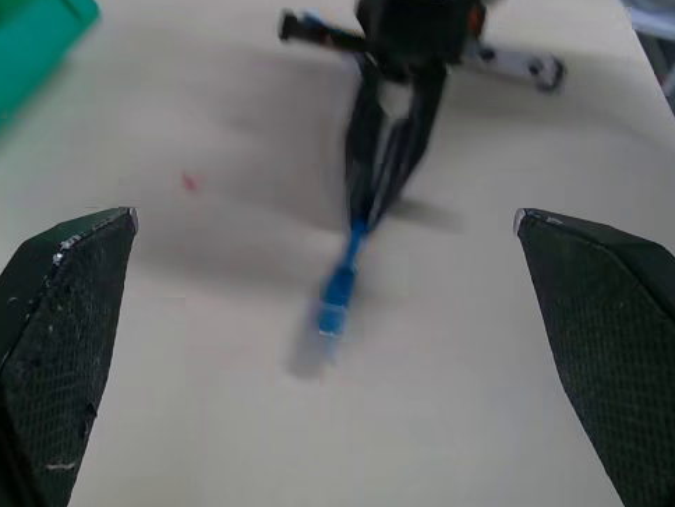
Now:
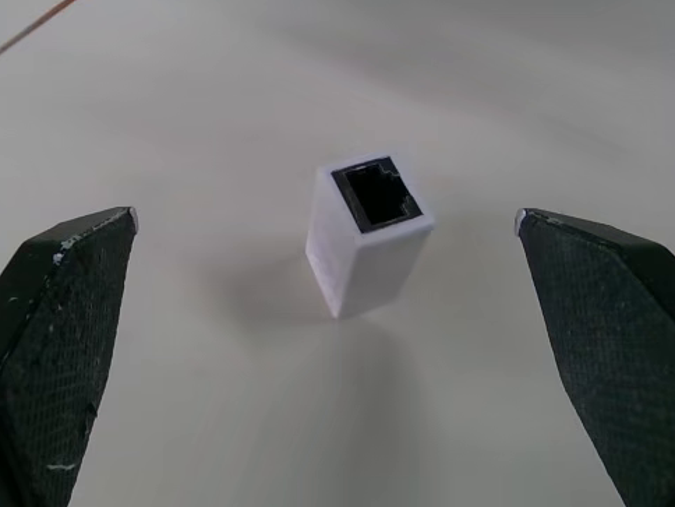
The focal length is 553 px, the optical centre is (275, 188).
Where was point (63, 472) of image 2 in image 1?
on the gripper
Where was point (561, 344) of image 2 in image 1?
on the gripper
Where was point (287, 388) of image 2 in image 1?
out of view
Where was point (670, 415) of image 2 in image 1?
on the gripper
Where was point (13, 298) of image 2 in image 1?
on the gripper
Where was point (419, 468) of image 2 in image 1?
out of view
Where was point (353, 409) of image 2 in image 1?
out of view
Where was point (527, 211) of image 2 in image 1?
on the gripper
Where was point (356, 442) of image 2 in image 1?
out of view
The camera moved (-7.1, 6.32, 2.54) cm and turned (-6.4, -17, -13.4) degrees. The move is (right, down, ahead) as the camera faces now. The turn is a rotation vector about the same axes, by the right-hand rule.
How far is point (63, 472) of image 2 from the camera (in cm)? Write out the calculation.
In image 1: it moves with the camera, so can't triangulate
Depth ≈ 6.9 cm
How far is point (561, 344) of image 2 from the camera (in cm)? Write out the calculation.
In image 1: it moves with the camera, so can't triangulate
Depth ≈ 8.8 cm
